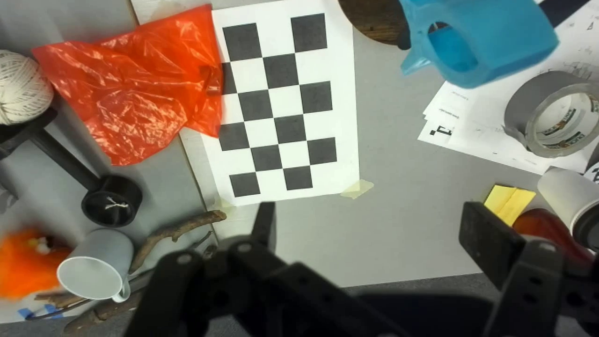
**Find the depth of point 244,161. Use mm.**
493mm.

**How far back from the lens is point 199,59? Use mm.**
406mm.

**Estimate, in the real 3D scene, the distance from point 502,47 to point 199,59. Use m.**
0.360m.

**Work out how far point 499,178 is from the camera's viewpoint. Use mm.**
526mm.

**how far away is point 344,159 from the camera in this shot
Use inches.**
19.6in.

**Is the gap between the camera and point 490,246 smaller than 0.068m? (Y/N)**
N.

